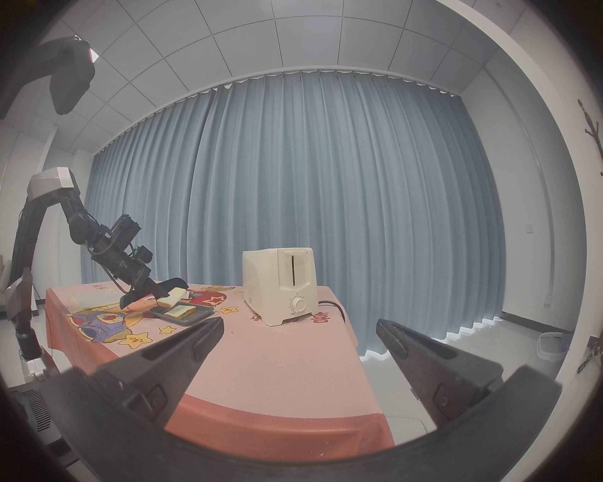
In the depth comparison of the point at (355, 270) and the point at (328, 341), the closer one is the point at (328, 341).
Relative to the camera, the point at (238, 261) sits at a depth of 121 cm.
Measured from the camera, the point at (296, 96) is 129 cm away.
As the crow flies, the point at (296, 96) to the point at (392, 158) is 110 cm.
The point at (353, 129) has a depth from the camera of 121 cm.
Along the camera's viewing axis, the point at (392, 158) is 117 cm out.
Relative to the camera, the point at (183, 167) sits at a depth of 130 cm.
